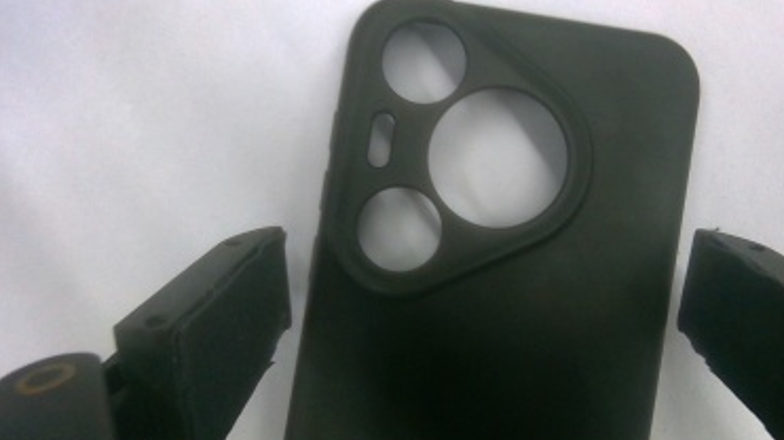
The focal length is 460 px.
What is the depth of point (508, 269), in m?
0.100
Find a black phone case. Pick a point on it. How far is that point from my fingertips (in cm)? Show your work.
Where the fingertips would meet: at (477, 242), depth ≈ 11.2 cm
Black phone case: at (480, 358), depth ≈ 10.0 cm
Ahead = object depth − fingertip depth = 10.0 − 11.2 = -1.2 cm
Right of the fingertips ≈ 0.0 cm
Down from the fingertips ≈ 2.5 cm
Total distance = √(ahead² + right² + down²) = √((-1.2)² + 0.0² + 2.5²) = 2.8 cm
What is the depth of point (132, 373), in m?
0.055
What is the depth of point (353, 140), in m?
0.099
